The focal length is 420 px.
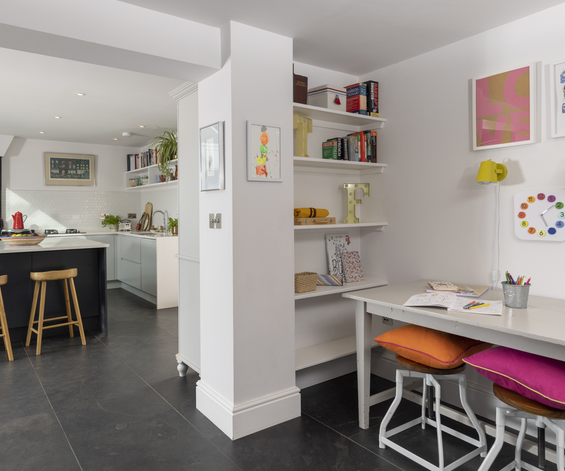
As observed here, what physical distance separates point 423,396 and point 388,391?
0.35m

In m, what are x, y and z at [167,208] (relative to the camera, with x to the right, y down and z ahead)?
(-1.90, -0.46, 7.02)

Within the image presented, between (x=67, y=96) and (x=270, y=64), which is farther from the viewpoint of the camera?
(x=67, y=96)

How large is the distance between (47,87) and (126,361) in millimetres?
2793

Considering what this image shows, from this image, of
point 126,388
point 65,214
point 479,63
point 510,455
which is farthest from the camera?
point 65,214

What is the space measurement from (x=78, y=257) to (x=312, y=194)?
2.99m

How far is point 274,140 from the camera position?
2623 millimetres

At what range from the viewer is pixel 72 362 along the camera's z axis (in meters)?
3.83

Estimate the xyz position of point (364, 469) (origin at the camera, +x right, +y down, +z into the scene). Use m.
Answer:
(0.43, 1.21, 2.16)

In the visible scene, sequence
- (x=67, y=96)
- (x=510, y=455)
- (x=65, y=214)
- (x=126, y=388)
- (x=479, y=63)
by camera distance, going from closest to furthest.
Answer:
(x=510, y=455) → (x=479, y=63) → (x=126, y=388) → (x=67, y=96) → (x=65, y=214)

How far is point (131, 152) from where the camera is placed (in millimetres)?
8081

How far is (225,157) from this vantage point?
2526mm

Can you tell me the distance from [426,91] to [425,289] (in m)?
1.46

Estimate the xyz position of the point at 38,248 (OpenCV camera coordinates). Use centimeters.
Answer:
(-252, 13, 442)

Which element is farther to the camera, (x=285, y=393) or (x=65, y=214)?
(x=65, y=214)

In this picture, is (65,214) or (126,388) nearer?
(126,388)

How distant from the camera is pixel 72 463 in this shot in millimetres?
2310

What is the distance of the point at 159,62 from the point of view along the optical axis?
94.7 inches

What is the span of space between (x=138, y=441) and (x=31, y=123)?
514 centimetres

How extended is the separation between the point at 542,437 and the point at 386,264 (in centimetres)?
164

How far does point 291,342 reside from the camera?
9.10 ft

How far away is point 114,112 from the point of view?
525cm

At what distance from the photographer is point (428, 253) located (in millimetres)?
3073
